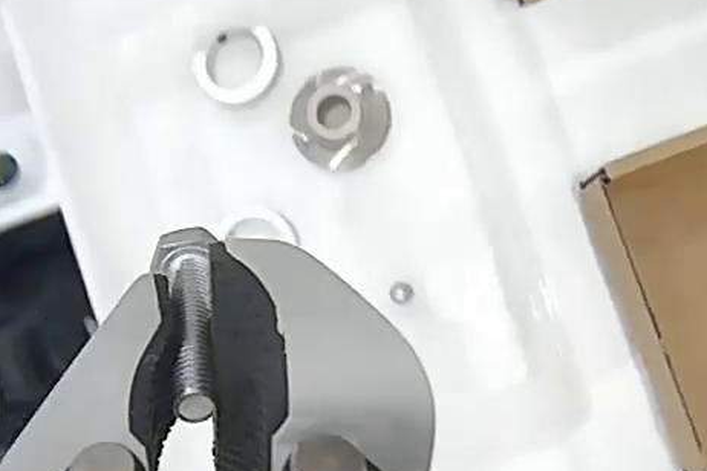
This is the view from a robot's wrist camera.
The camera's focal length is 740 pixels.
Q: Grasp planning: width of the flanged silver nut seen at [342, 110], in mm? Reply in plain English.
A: Width-wise, the flanged silver nut seen at [342, 110] comes in at 55 mm.
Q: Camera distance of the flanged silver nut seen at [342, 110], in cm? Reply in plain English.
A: The flanged silver nut seen at [342, 110] lies at roughly 39.8 cm from the camera.
